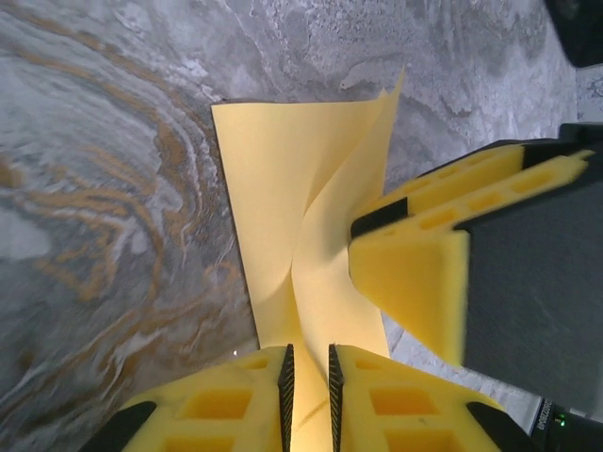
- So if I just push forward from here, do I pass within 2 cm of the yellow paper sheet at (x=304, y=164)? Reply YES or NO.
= NO.
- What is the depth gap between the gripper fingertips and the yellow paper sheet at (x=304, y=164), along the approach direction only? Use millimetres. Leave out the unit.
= 43
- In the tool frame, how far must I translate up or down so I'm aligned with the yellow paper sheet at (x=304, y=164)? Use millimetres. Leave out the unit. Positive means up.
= 40
